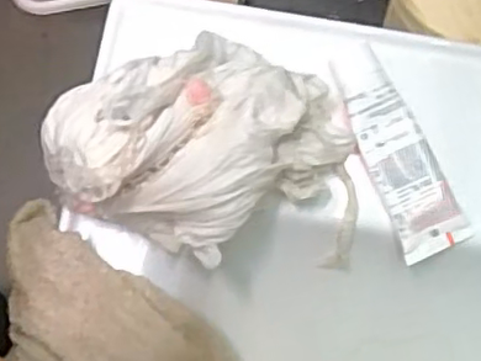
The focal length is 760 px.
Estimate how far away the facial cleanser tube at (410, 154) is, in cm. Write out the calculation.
Endpoints: (350, 46), (441, 253)
Physical size ≈ 14.0 cm
Size in pixels = sqrt((441 - 350)^2 + (253 - 46)^2) = 226 px
Depth = focal length * physical size / size in pixels = 760 * 14.0 / 226 = 47.1 cm
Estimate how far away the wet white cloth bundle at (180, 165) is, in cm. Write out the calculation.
Endpoints: (48, 107), (352, 234)
Physical size ≈ 18.8 cm
Size in pixels = sqrt((352 - 48)^2 + (234 - 107)^2) = 329 px
Depth = focal length * physical size / size in pixels = 760 * 18.8 / 329 = 43.4 cm
